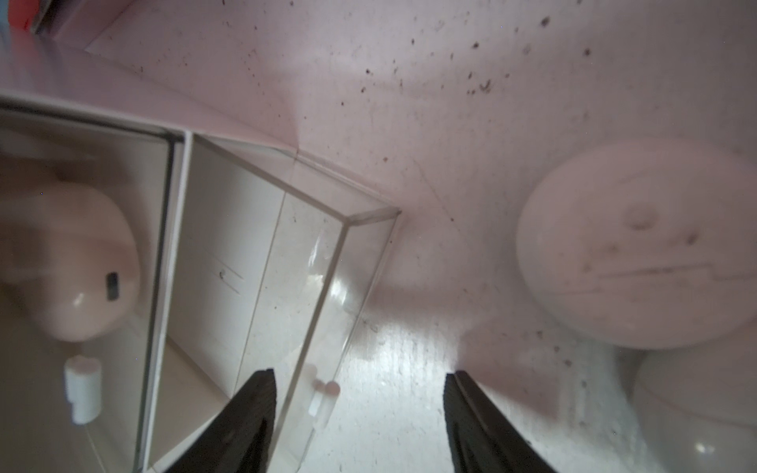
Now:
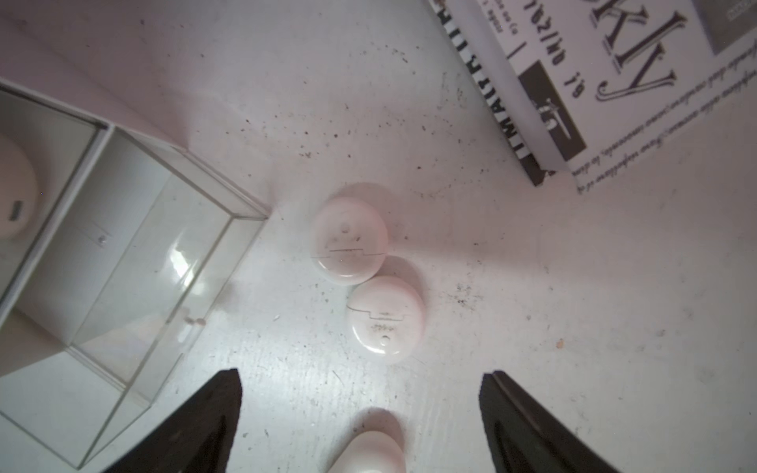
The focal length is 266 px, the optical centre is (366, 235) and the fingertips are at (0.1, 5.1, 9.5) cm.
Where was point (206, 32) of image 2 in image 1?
out of view
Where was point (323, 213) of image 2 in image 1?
[548, 193]
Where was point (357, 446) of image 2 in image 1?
out of view
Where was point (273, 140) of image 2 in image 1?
[413, 86]
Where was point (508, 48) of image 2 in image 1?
out of view
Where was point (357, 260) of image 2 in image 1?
[693, 294]
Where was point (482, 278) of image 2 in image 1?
out of view
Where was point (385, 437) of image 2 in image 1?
out of view
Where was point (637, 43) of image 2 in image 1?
out of view
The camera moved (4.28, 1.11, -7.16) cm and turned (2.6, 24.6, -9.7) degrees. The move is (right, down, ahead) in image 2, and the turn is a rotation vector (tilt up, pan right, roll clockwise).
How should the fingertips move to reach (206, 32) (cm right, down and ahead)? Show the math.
Match in image 1: out of view, so can't triangulate
Estimated depth ≈ 16.9 cm
Right of the camera ≈ -10.2 cm
Down from the camera ≈ -12.1 cm
Offset = (right, down, depth) − fingertips = (-10.2, -12.1, 16.9) − (0.1, 5.1, 9.5) = (-10.3, -17.2, 7.4) cm
Between the fingers? no
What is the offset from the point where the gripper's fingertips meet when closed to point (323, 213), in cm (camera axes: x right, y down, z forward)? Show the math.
Match in image 1: (548, 193)
Lens distortion: small
Corrected for the turn = (548, 193) rotated by (-2.6, -24.6, 9.7) degrees = (414, 229)
Parallax in x = 414 − 323 = 91 px
Pixels from centre = 414 − 366 = 48 px
Depth = (focal length × move right − pixels from centre × move ahead) ÷ parallax = (266 × 4.28 − 48 × (-7.16)) ÷ 91 = (1138.48 − (-343.68)) ÷ 91 = 1482.16 ÷ 91 = 16.3 cm
Right of the camera = (x − centre x) × depth ÷ focal length = (323 − 366) × 16.3 ÷ 266 = -2.6 cm
Down from the camera = (y − centre y) × depth ÷ focal length = (213 − 235) × 16.3 ÷ 266 = -1.3 cm
Offset = (right, down, depth) − fingertips = (-2.6, -1.3, 16.3) − (0.1, 5.1, 9.5) = (-2.7, -6.4, 6.8) cm
Between the fingers? no
